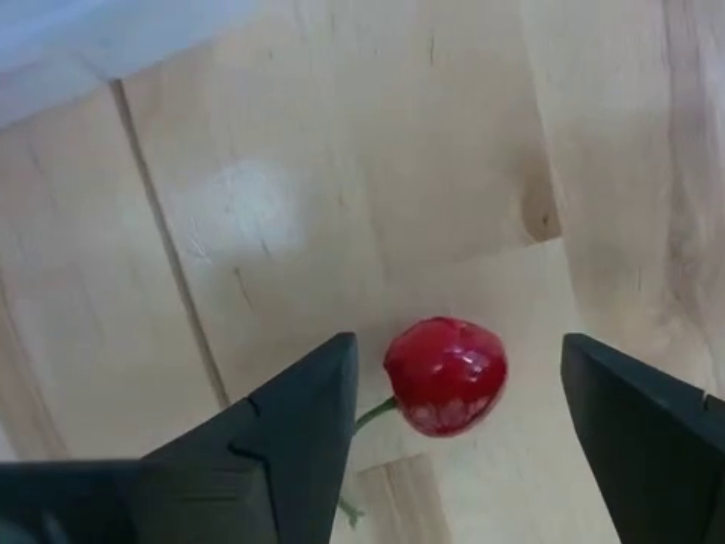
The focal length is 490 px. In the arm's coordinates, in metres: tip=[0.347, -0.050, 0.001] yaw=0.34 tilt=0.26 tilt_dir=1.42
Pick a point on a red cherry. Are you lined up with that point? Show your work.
Red cherry: at (447, 375)
Spot straight below the gripper: (474, 353)
Error right in the image ≈ -0.007 m
Error up in the image ≈ -0.003 m
Image right, in the arm's axes = (cos(yaw), sin(yaw)) = (cos(0.34), sin(0.34)) = (0.943, 0.333)
Image up, in the arm's axes = (-sin(yaw), cos(yaw)) = (-0.333, 0.943)
Move = error right × image right + error up × image up = -0.007 × (0.943, 0.333) + (-0.003) × (-0.333, 0.943) = (-0.006, -0.005) m
Goal = tip + move = (0.347, -0.050) + (-0.006, -0.005) = (0.341, -0.055) m
Distance to move = √((-0.006)² + (-0.005)²) = 0.008 m
Lined up (within 0.02 m)? 0.008 < 0.02, so yes
